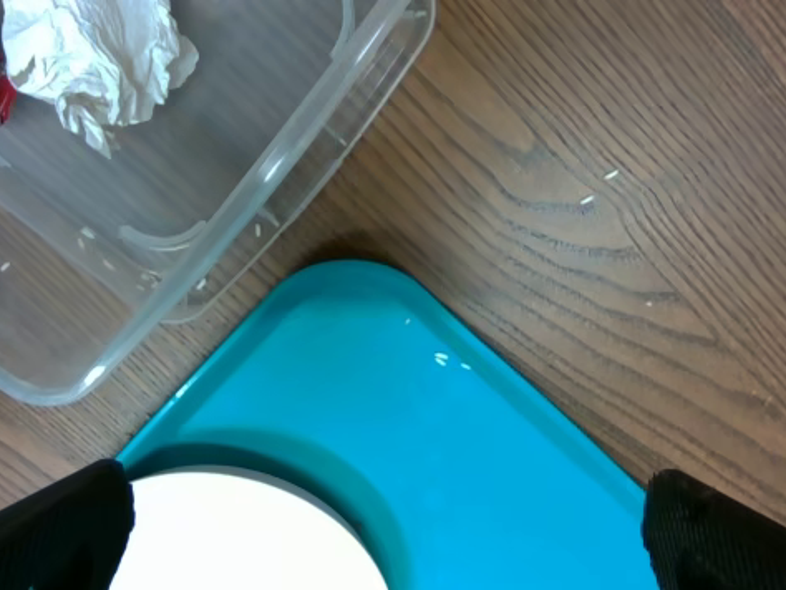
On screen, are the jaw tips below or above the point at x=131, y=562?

above

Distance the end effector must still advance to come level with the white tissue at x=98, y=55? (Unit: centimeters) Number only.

13.4

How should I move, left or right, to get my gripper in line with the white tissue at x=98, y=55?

left

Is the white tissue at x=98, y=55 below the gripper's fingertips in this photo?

no

